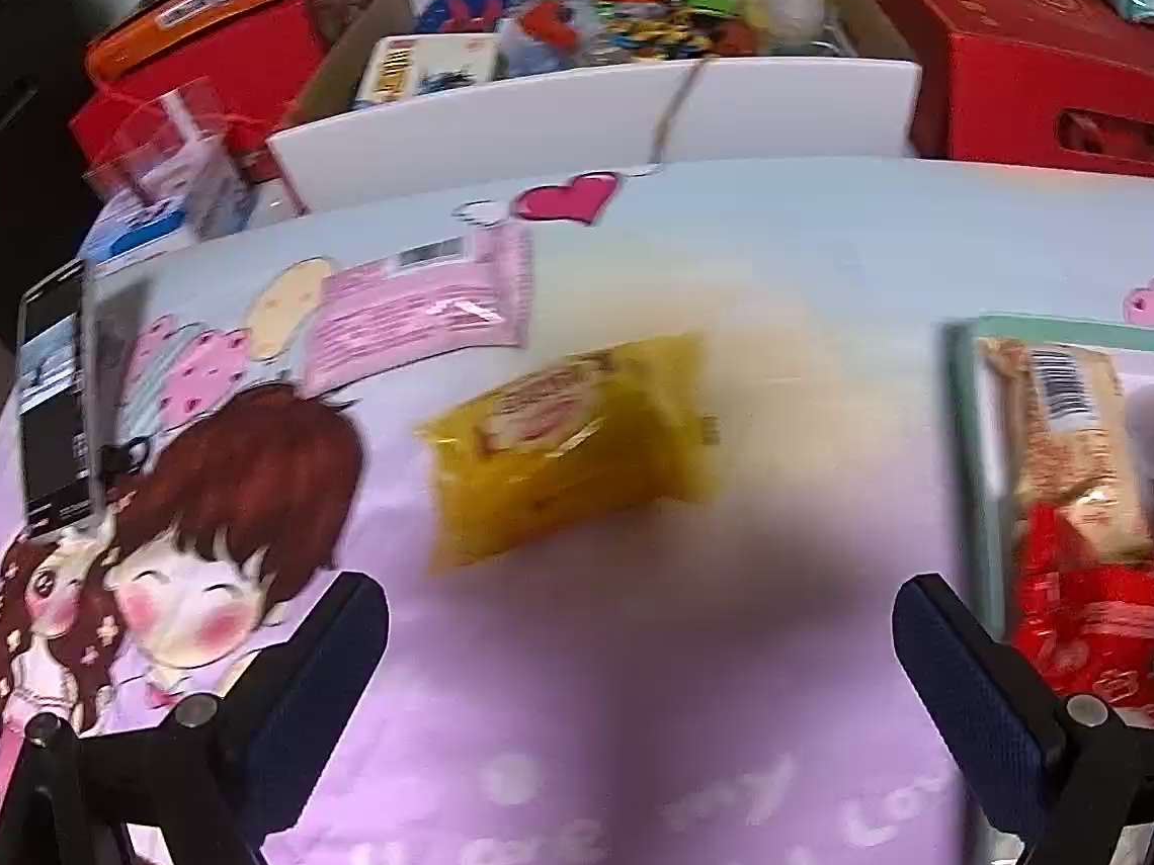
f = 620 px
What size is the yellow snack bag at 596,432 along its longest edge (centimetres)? 9.1
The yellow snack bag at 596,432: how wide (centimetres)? 5.1
